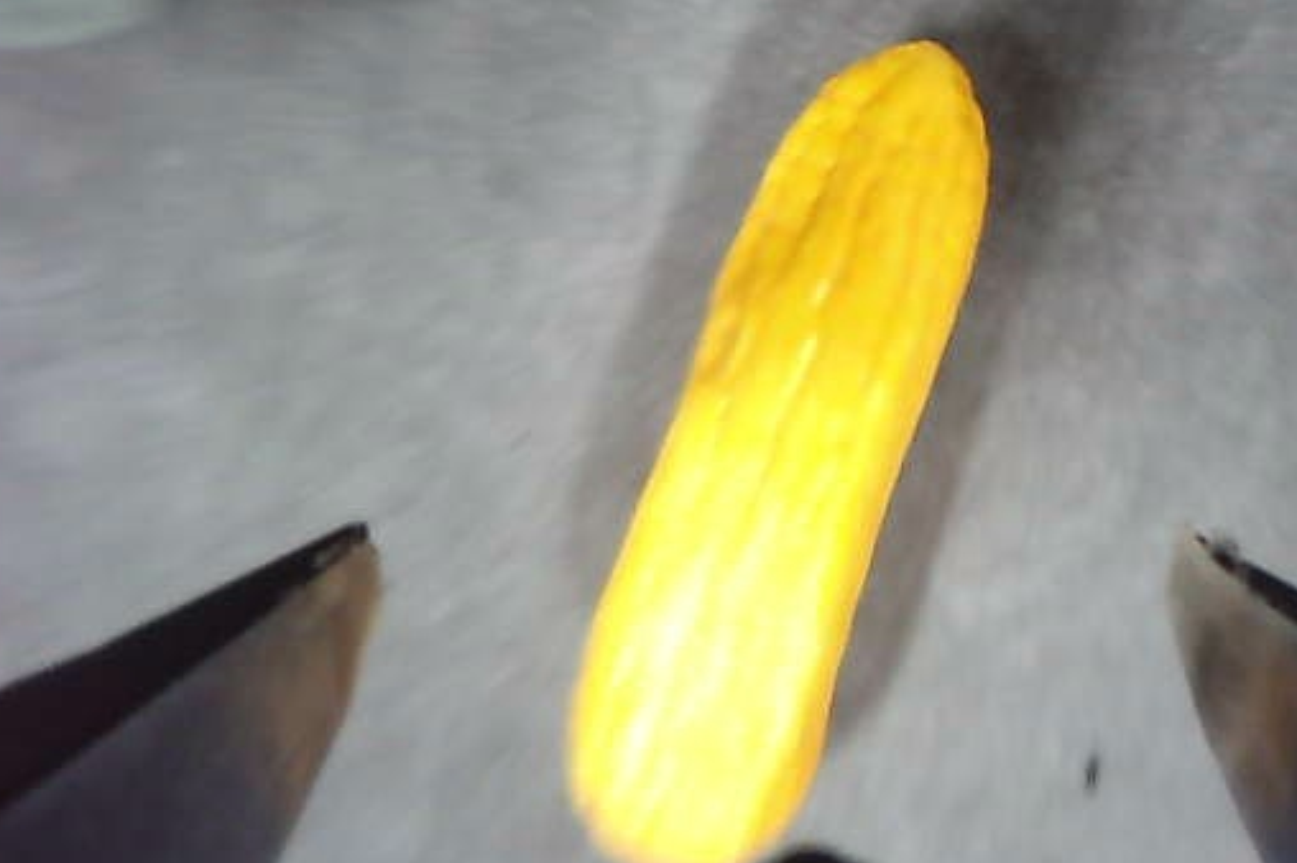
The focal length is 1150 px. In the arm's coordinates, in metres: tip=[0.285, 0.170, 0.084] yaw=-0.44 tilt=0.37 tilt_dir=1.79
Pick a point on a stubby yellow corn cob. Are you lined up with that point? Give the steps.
Stubby yellow corn cob: at (728, 606)
Going straight down, the gripper lands at: (851, 492)
Gap right in the picture ≈ -0.017 m
Gap up in the picture ≈ -0.017 m
Picture right, in the arm's axes = (cos(yaw), sin(yaw)) = (cos(-0.44), sin(-0.44)) = (0.905, -0.426)
Picture up, in the arm's axes = (-sin(yaw), cos(yaw)) = (0.426, 0.905)
Move = gap right × picture right + gap up × picture up = -0.017 × (0.905, -0.426) + (-0.017) × (0.426, 0.905) = (-0.023, -0.008) m
Goal = tip + move = (0.285, 0.170) + (-0.023, -0.008) = (0.262, 0.162) m
Length of the move = √((-0.023)² + (-0.008)²) = 0.024 m
Lined up (within 0.02 m)? 0.024 ≥ 0.02, so no
